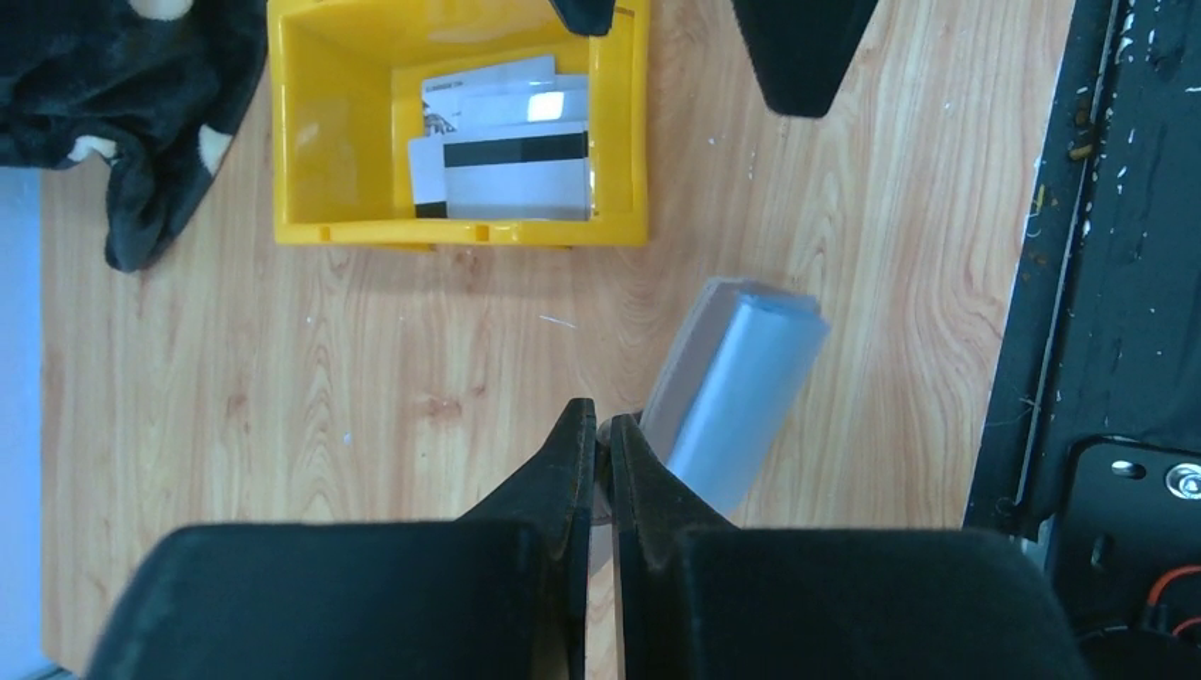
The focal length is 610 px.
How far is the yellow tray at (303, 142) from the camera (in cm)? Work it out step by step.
Real size ≈ 18.3 cm
Edges: (272, 124), (646, 124)
Apparent size = 646 - 272 = 374 px
Depth = focal length * real size / apparent size = 610 * 18.3 / 374 = 29.8 cm
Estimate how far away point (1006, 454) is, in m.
0.265
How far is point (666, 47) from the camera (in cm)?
30.1
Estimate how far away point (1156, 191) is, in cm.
23.5
